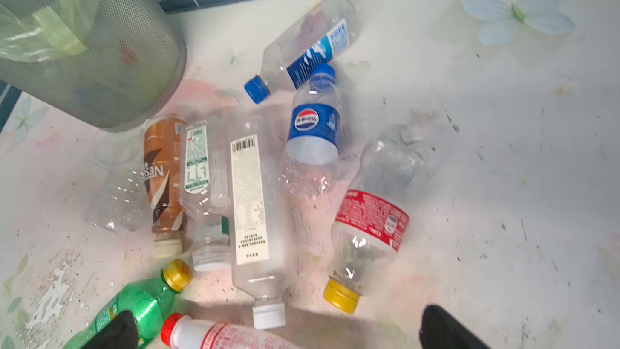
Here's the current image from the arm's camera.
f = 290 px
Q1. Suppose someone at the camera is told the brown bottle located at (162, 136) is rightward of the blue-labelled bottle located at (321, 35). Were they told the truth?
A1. no

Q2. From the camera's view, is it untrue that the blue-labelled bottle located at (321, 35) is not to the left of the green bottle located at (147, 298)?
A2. no

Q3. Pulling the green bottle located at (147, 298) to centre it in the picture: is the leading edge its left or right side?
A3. right

